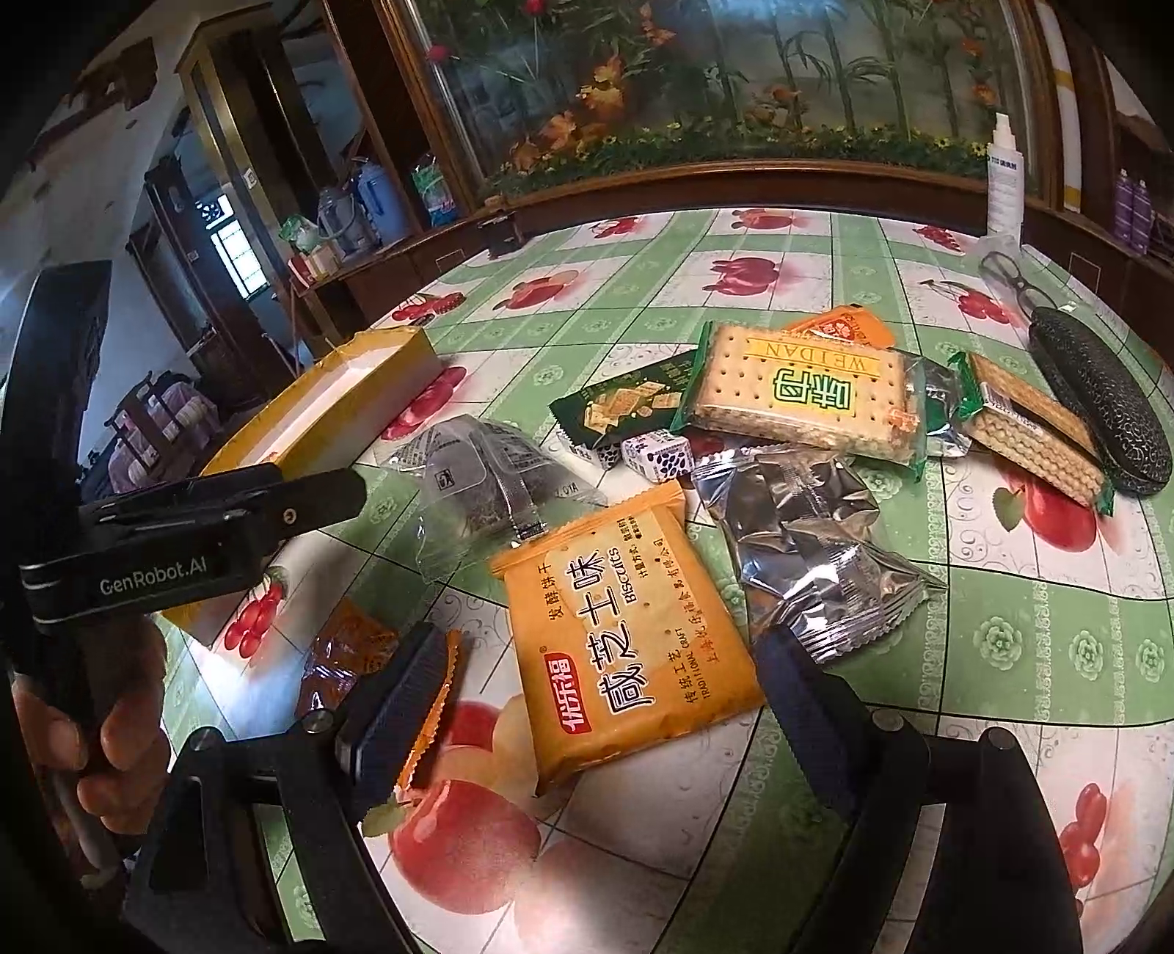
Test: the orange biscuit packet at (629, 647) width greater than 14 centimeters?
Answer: No.
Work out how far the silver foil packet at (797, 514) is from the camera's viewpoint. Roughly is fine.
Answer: 14 centimeters.
